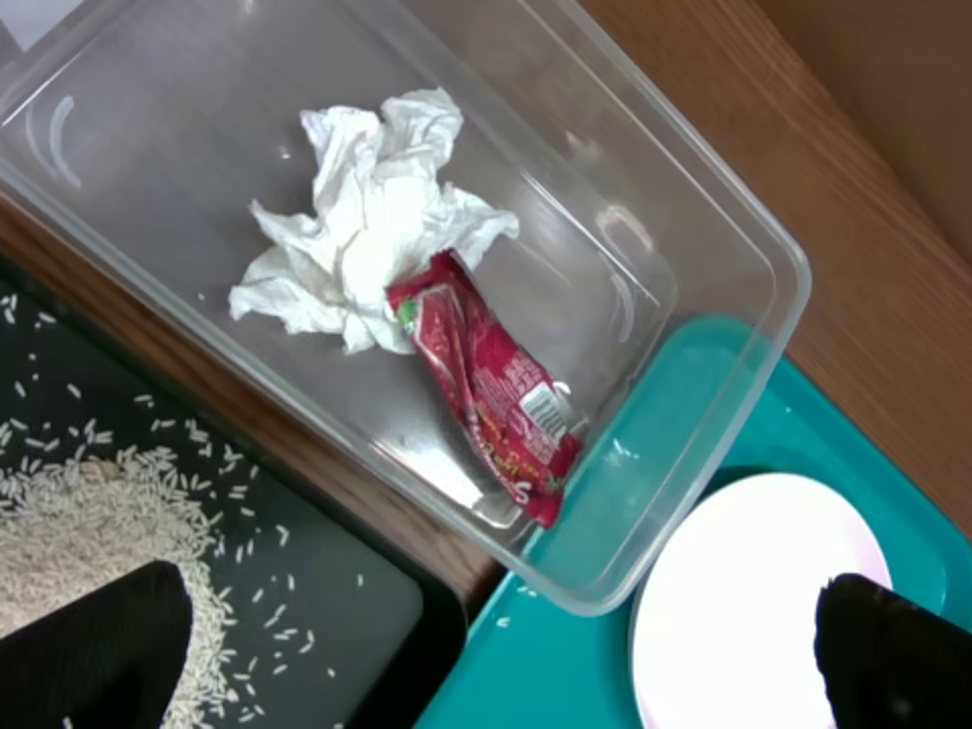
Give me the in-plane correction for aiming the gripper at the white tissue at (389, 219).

4.9 centimetres to the left, 0.6 centimetres up.

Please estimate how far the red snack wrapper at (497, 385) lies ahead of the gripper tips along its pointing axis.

20.5 centimetres.

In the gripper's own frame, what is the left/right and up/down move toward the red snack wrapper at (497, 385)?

0.4 centimetres to the left, 7.3 centimetres down.

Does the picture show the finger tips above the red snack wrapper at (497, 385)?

No.

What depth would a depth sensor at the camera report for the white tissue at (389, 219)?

27.5 centimetres.

